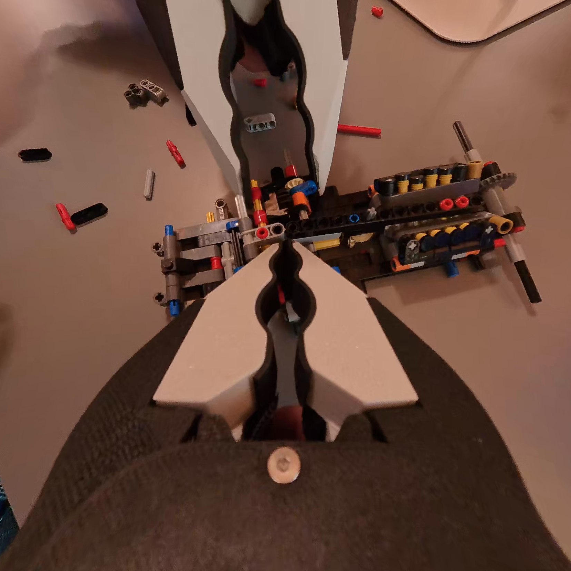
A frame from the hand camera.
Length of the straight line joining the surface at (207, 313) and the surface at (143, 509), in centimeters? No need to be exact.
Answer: 5 cm.
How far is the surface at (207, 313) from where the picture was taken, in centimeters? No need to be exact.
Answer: 9 cm.
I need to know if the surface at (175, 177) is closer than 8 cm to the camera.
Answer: Nope.
